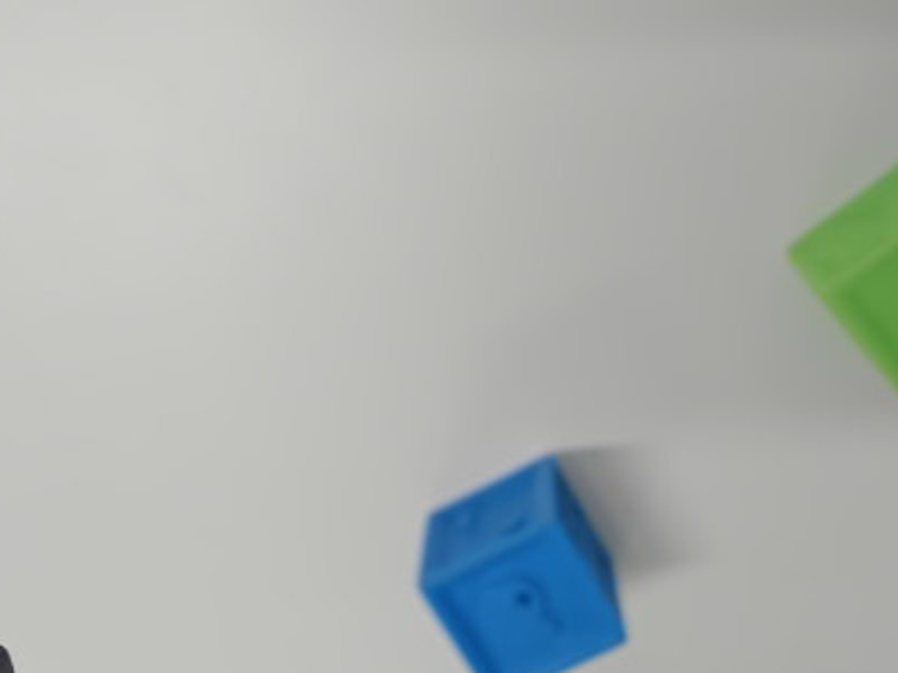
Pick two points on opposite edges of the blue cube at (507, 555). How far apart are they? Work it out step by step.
Physical size ~ 7.3 cm
Edges: (475, 490), (565, 670)
Size in the image = sqrt((565 - 475)**2 + (670 - 490)**2) = 201 px
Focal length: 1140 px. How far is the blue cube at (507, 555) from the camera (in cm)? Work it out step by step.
Depth = focal length * physical size / size in the image = 1140 * 7.3 / 201 = 41.4 cm
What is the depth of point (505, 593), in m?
0.379
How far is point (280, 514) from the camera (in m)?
0.430
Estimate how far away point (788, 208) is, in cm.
38.5
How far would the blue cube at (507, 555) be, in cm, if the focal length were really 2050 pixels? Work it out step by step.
Depth = focal length * physical size / size in the image = 2050 * 7.3 / 201 = 74.5 cm
